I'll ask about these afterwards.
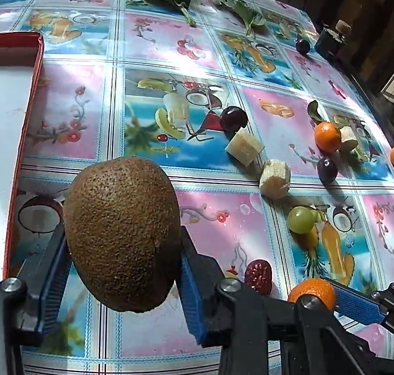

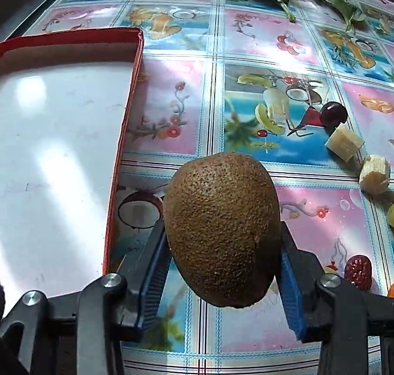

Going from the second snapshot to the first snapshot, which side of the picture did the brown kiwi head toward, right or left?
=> left
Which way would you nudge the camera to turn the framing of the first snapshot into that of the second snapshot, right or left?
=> left
